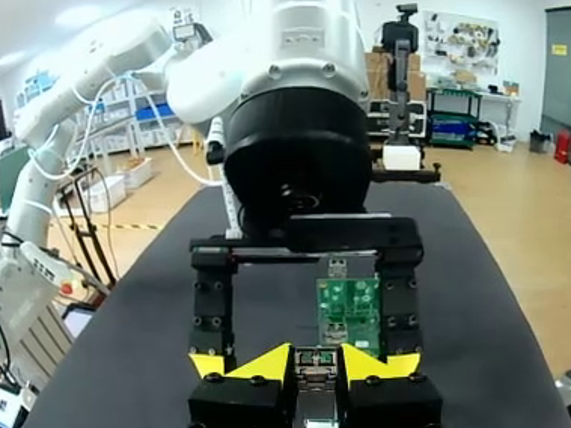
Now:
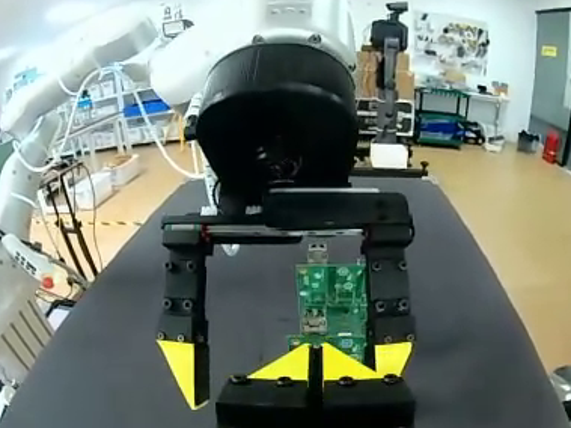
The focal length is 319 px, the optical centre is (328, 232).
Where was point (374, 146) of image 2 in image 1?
[387, 148]
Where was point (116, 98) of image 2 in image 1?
[128, 101]
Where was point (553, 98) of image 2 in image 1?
[564, 97]
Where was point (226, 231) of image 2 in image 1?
[251, 252]
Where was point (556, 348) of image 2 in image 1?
[568, 350]
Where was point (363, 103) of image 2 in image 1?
[375, 104]
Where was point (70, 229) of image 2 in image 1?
[84, 233]
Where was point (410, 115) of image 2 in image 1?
[422, 116]
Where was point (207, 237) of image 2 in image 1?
[232, 258]
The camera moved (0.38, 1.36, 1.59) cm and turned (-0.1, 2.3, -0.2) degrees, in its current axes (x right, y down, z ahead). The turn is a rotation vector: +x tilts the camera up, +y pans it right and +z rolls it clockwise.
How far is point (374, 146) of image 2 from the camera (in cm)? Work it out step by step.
In image 1: (387, 148)
Lens distortion: small
Without the rotation = (387, 148) rotated by (0.1, -2.3, 0.2) degrees = (374, 148)
Disparity in y = 148 - 146 = 2 px, too small to triangulate
Estimated depth ~ 256.5 cm
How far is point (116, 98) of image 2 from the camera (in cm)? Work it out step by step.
In image 1: (128, 101)
Lens distortion: too large to triangulate
Estimated depth ~ 377.9 cm
